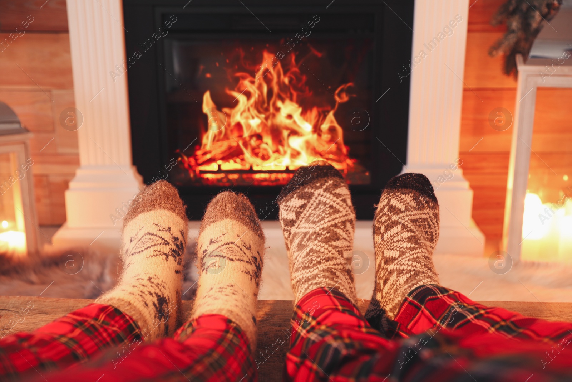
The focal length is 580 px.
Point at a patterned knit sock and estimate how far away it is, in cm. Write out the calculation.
Pixel: (151, 261)
Edge pixels: (146, 339), (159, 181)
Size in pixels = √((159 − 146)² + (339 − 181)²) = 159 px
True size ≈ 23.0 cm
Distance = focal length × true size / size in pixels = 580 × 23.0 / 159 = 83.9 cm
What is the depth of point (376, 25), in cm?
124.6
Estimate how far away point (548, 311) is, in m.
0.842
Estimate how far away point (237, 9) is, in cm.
123.7
